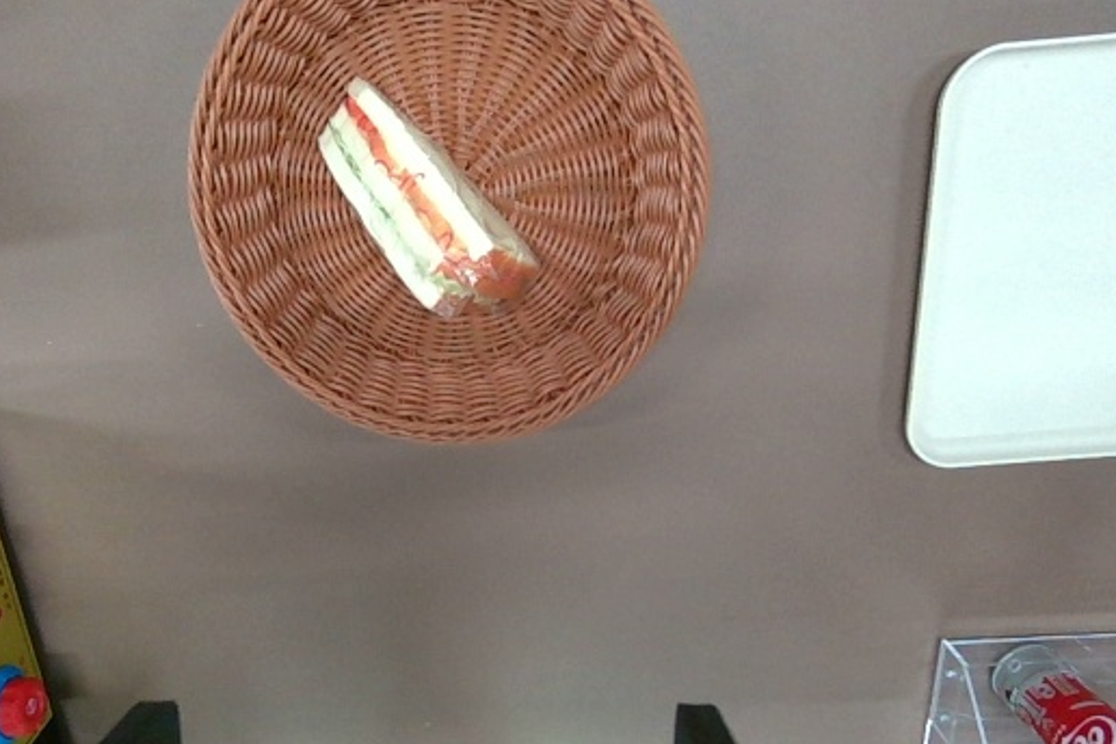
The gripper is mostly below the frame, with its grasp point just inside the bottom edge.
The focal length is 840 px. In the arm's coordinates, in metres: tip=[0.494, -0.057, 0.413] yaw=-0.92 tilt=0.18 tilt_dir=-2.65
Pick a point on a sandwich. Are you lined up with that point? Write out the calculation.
Sandwich: pixel (422, 206)
Going straight down, the gripper lands at: (492, 318)
Gap right in the picture ≈ -0.032 m
Gap up in the picture ≈ 0.075 m
Picture right, in the arm's axes = (cos(yaw), sin(yaw)) = (cos(-0.92), sin(-0.92)) = (0.606, -0.796)
Picture up, in the arm's axes = (-sin(yaw), cos(yaw)) = (0.796, 0.606)
Move = gap right * picture right + gap up * picture up = -0.032 * (0.606, -0.796) + 0.075 * (0.796, 0.606) = (0.040, 0.071) m
New position = tip + move = (0.494, -0.057) + (0.040, 0.071) = (0.534, 0.014) m
Length of the move = sqrt(0.040^2 + 0.071^2) = 0.081 m
Lined up (within 0.02 m)? 0.081 >= 0.02, so no
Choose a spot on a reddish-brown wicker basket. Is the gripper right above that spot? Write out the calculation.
Reddish-brown wicker basket: pixel (286, 297)
Going straight down, the gripper lands at: (492, 318)
Gap right in the picture ≈ -0.127 m
Gap up in the picture ≈ 0.016 m
Picture right, in the arm's axes = (cos(yaw), sin(yaw)) = (cos(-0.92), sin(-0.92)) = (0.606, -0.796)
Picture up, in the arm's axes = (-sin(yaw), cos(yaw)) = (0.796, 0.606)
Move = gap right * picture right + gap up * picture up = -0.127 * (0.606, -0.796) + 0.016 * (0.796, 0.606) = (-0.064, 0.111) m
New position = tip + move = (0.494, -0.057) + (-0.064, 0.111) = (0.430, 0.054) m
Length of the move = sqrt((-0.064)^2 + 0.111^2) = 0.128 m
Lined up (within 0.02 m)? 0.128 >= 0.02, so no
